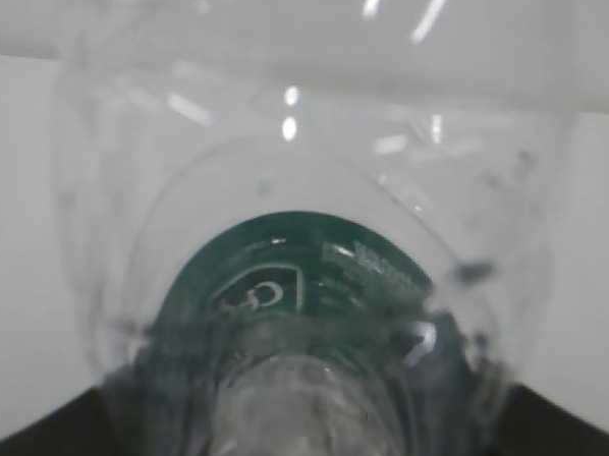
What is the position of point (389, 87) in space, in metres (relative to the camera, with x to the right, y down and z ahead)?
(0.062, -0.103, 0.360)

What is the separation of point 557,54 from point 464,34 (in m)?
0.063

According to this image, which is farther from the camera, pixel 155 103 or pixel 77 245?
pixel 155 103

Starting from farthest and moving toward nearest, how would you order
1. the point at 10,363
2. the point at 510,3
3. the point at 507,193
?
the point at 510,3 → the point at 507,193 → the point at 10,363

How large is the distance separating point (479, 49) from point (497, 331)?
0.226 meters

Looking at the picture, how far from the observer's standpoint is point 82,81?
1.088ft

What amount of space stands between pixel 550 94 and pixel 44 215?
1.072 ft

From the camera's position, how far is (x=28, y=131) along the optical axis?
0.277m

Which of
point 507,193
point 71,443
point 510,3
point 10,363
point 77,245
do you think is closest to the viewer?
point 71,443

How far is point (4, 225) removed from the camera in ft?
0.706

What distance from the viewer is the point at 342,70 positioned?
0.357 meters

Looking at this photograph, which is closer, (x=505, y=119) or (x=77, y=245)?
(x=77, y=245)

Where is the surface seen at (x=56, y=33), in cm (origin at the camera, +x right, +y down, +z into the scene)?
(-18.2, -14.3, 36.4)

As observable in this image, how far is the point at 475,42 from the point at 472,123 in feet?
0.202

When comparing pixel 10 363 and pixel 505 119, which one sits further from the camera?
pixel 505 119

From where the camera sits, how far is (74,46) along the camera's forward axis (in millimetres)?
366

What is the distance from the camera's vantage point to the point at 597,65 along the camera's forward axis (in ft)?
1.085

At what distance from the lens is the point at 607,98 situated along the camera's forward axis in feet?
1.129

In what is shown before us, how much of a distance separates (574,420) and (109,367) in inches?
5.46

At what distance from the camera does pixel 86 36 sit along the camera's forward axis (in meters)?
0.362

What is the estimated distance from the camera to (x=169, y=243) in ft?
0.709

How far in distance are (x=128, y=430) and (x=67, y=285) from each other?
0.459 feet

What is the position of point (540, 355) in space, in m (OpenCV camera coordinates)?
(0.080, 0.043, 0.173)
